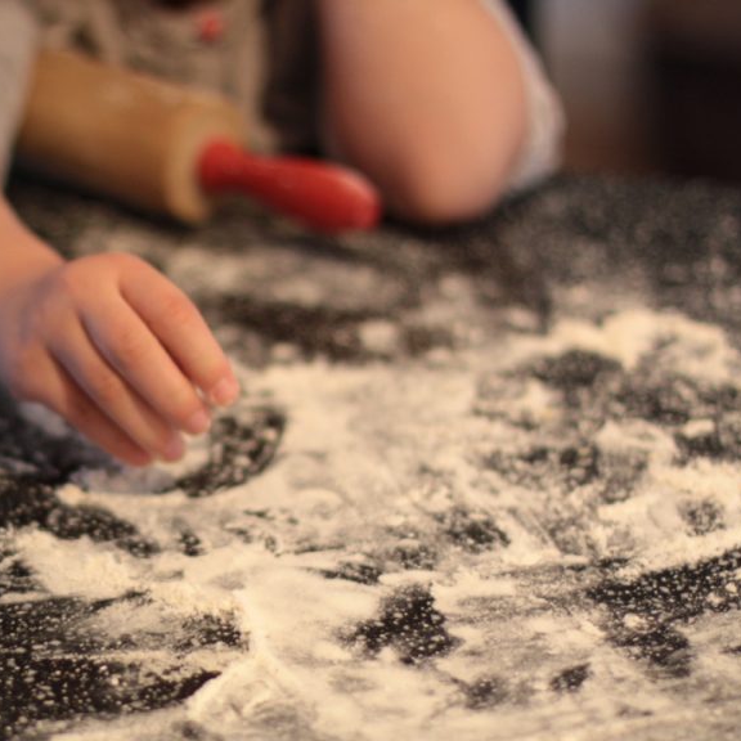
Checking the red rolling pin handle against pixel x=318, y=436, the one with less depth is pixel x=318, y=436.
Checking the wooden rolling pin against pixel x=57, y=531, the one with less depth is pixel x=57, y=531.
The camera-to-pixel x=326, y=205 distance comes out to 99.3 cm.
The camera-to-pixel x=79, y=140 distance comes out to 107.2 cm.
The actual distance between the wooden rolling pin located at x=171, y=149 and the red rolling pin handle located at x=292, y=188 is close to 7.2 cm.
